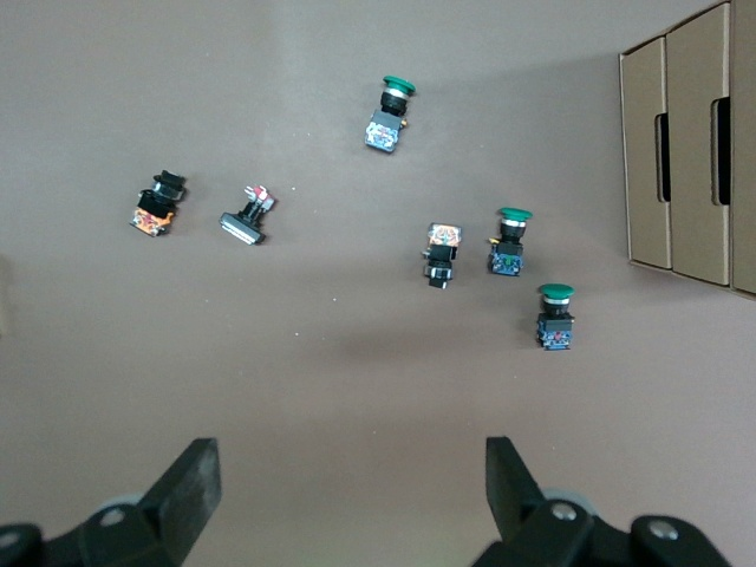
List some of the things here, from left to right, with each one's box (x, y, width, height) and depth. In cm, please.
1. small bottle with black cap: [130, 170, 55, 66]; 53.6 cm
2. small bottle with green cap: [365, 76, 51, 76]; 51.6 cm
3. small bottle with green cap: [489, 208, 44, 68]; 54.3 cm
4. small bottle with green cap: [536, 284, 38, 67]; 55.8 cm
5. beige cabinet: [620, 0, 136, 294]; 41.5 cm

